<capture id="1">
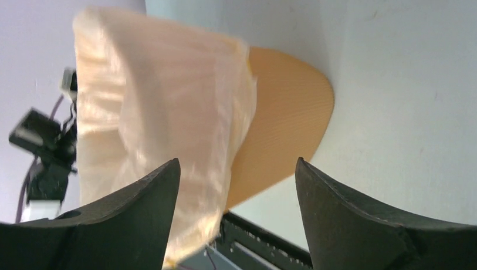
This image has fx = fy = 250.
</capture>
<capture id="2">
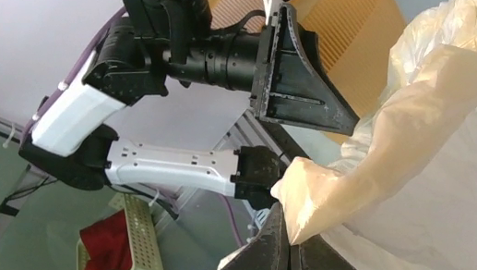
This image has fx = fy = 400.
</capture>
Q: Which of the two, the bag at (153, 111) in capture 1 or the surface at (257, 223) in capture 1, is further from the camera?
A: The surface at (257, 223) in capture 1.
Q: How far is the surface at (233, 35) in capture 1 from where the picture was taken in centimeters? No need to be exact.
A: About 53 cm.
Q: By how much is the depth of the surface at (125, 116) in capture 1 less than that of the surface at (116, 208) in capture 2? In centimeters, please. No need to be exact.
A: 82 cm.
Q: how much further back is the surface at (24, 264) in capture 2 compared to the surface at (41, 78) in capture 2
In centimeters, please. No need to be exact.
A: About 152 cm.
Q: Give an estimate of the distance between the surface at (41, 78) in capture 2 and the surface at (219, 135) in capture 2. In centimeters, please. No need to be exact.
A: About 39 cm.
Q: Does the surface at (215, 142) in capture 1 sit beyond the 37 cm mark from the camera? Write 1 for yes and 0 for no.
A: 0
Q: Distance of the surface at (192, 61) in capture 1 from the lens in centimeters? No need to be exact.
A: About 21 cm.
